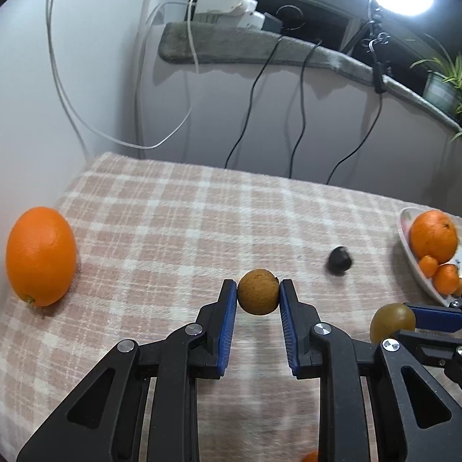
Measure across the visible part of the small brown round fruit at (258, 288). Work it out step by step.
Actual size ≈ 2.7 cm
Opposite edges: (258, 268), (258, 314)
Size in the image = 314 - 268 = 46 px
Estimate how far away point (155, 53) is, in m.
0.282
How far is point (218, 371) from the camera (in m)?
0.066
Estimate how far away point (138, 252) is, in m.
0.170
